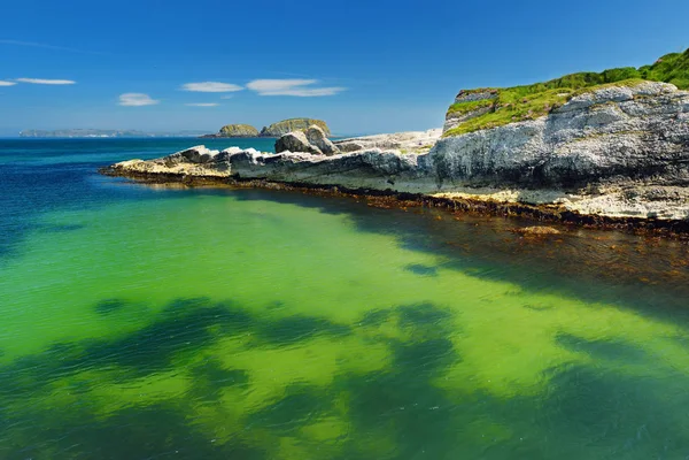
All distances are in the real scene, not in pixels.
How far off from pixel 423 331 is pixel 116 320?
11.2m

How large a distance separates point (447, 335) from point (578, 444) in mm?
5038

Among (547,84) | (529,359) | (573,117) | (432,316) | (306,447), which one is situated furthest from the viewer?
(547,84)

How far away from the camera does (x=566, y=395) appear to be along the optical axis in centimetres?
1027

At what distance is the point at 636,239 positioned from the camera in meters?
23.8

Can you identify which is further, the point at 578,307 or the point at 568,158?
the point at 568,158

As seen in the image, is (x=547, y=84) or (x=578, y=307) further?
(x=547, y=84)

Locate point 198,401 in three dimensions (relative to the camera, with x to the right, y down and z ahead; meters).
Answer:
(-3.75, 4.40, 10.02)

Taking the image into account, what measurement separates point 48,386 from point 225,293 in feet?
22.9

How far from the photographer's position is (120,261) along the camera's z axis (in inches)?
830

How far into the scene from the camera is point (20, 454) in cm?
854

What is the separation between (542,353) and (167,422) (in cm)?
1082

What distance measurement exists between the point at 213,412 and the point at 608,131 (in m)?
32.7

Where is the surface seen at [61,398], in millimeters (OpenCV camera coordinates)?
(-7438, 4420, 10273)

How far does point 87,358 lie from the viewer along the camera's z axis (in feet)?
39.5

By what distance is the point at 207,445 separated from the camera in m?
8.64

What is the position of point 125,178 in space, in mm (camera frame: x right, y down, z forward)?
(-33308, -7781, 59531)

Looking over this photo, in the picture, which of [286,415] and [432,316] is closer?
[286,415]

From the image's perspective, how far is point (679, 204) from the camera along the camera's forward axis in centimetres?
2545

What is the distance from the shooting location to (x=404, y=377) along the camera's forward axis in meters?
11.0

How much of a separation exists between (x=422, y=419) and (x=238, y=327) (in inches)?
288

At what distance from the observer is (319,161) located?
47688 millimetres

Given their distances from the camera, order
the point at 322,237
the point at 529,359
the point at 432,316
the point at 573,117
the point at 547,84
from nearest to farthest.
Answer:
the point at 529,359
the point at 432,316
the point at 322,237
the point at 573,117
the point at 547,84
